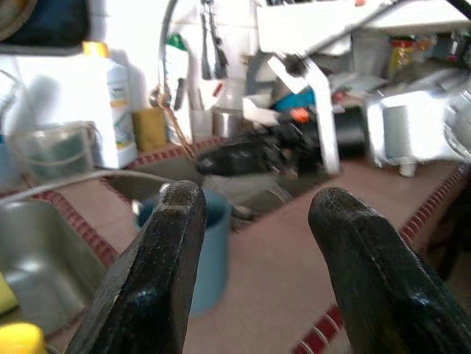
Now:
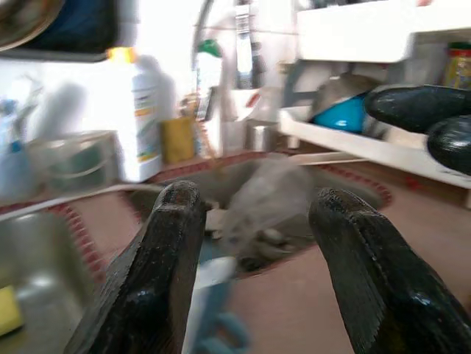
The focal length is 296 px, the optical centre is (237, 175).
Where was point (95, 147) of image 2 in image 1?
[75, 136]
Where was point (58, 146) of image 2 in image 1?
[39, 137]
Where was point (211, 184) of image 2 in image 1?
[184, 169]
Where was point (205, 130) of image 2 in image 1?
[175, 119]
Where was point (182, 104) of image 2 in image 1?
[153, 95]
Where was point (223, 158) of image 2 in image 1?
[193, 144]
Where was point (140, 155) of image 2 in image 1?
[118, 143]
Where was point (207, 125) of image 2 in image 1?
[176, 114]
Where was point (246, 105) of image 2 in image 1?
[212, 95]
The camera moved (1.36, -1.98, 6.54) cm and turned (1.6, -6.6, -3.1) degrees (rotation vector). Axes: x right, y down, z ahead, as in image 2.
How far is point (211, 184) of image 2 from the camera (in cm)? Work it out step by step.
Match in image 1: (184, 169)
Lens distortion: small
Corrected for the turn = (184, 169) rotated by (-1.6, 6.6, 3.1) degrees = (219, 175)
Parallax in y = 175 − 184 = -9 px, too small to triangulate
Depth ≈ 66.2 cm
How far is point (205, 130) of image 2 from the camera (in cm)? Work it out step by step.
Match in image 1: (175, 119)
Lens distortion: small
Corrected for the turn = (175, 119) rotated by (-1.6, 6.6, 3.1) degrees = (213, 126)
Parallax in x = 213 − 205 = 8 px, too small to triangulate
Depth ≈ 64.5 cm
